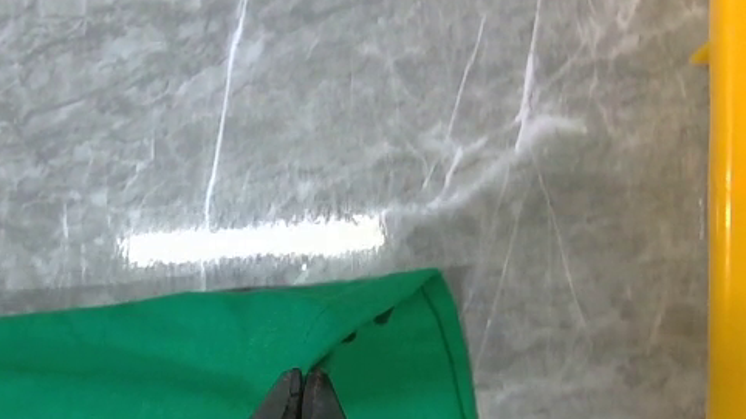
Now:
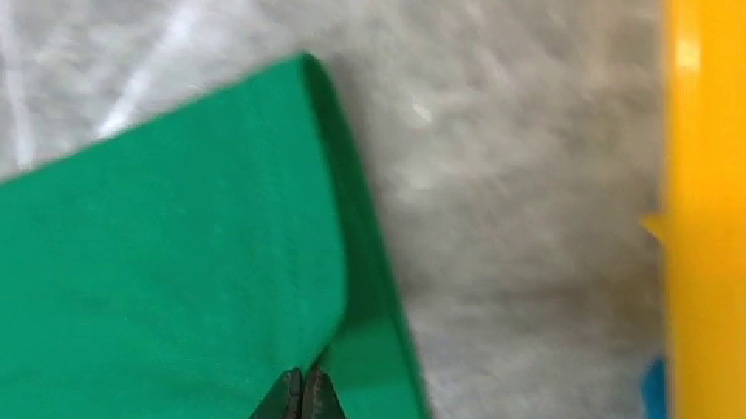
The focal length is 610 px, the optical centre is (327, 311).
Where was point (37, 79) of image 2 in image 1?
[223, 261]
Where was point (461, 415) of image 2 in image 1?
out of view
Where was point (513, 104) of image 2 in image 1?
[592, 346]
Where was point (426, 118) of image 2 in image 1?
[525, 344]
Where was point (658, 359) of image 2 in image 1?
out of view
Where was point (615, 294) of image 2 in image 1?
out of view
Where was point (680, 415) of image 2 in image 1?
out of view
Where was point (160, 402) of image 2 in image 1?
out of view
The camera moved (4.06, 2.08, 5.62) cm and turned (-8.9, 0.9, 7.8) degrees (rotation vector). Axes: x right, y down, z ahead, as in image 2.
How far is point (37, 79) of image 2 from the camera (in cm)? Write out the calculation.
Same point in image 1: (223, 261)
Lens distortion: small
Without the rotation = (223, 261) rotated by (8.9, -0.9, -7.8) degrees = (198, 179)
Disparity in x = 198 - 37 = 161 px
Pixels from centre = 198 - 327 = -129 px
Depth = (focal length * move right - pixels from centre * move ahead) / disparity = (610 * 4.06 - (-129) * 5.62) / 161 = (2476.6 - (-724.98)) / 161 = 3201.58 / 161 = 19.9 cm
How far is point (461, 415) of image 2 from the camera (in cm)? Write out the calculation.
Same point in image 1: out of view, so can't triangulate
Depth by eye: about 18.8 cm
